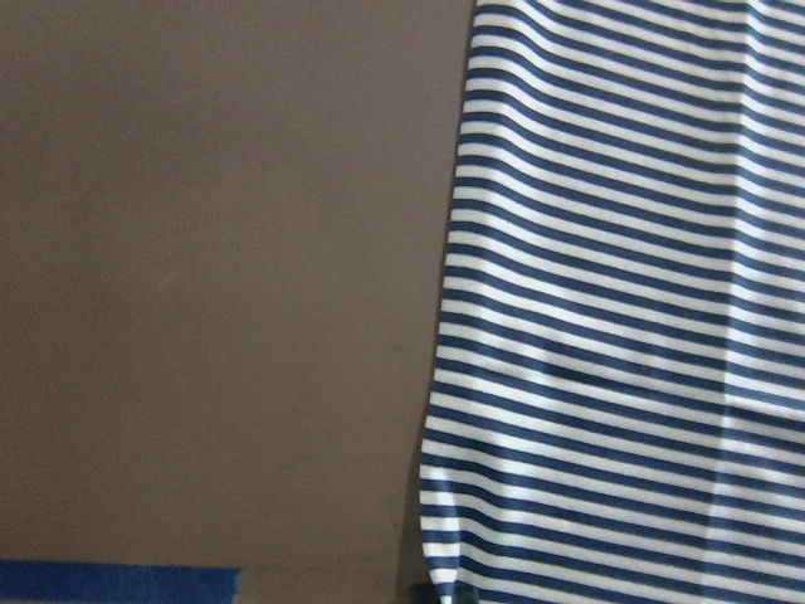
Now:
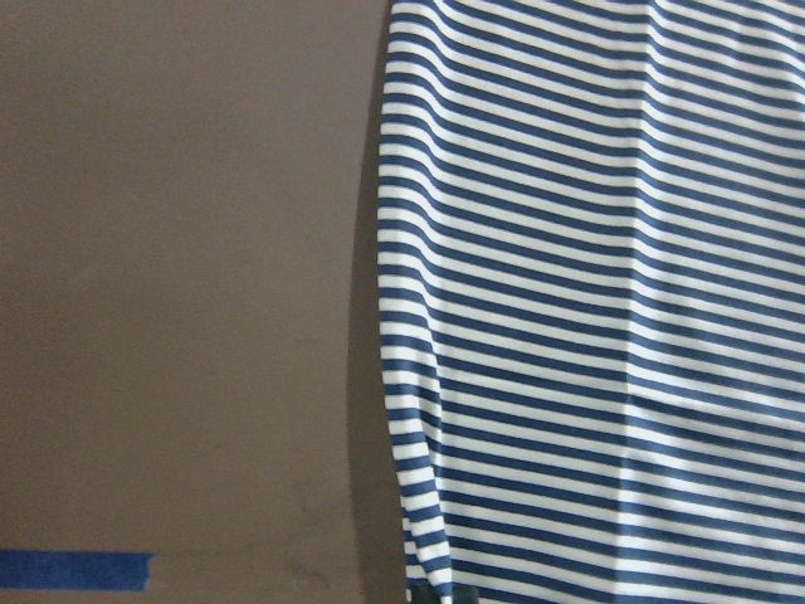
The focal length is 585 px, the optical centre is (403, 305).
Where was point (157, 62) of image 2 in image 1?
[239, 55]
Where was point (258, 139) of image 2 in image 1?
[343, 135]
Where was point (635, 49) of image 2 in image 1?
[734, 39]
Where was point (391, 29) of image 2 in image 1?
[479, 19]
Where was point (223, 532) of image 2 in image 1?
[311, 547]
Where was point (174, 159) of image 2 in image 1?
[257, 157]
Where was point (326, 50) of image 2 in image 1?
[412, 42]
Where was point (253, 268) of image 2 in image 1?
[339, 271]
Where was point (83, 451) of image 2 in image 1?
[168, 461]
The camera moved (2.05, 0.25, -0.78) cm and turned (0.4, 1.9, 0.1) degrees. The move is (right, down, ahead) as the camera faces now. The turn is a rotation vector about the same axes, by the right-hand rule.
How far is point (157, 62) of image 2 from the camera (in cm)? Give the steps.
Match in image 1: (239, 55)
Lens distortion: small
Corrected for the turn = (239, 55) rotated by (-0.4, -1.9, -0.1) degrees = (218, 58)
Disparity in x = 218 − 157 = 61 px
Pixels from centre = 218 − 403 = -185 px
Depth = (focal length × move right − pixels from centre × move ahead) ÷ disparity = (585 × 2.05 − (-185) × (-0.78)) ÷ 61 = (1199.25 − 144.3) ÷ 61 = 1054.95 ÷ 61 = 17.3 cm
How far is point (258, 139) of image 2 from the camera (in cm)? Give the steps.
Match in image 1: (343, 135)
Lens distortion: small
Corrected for the turn = (343, 135) rotated by (-0.4, -1.9, -0.1) degrees = (323, 139)
Disparity in x = 323 − 258 = 65 px
Pixels from centre = 323 − 403 = -80 px
Depth = (focal length × move right − pixels from centre × move ahead) ÷ disparity = (585 × 2.05 − (-80) × (-0.78)) ÷ 65 = (1199.25 − 62.4) ÷ 65 = 1136.85 ÷ 65 = 17.5 cm
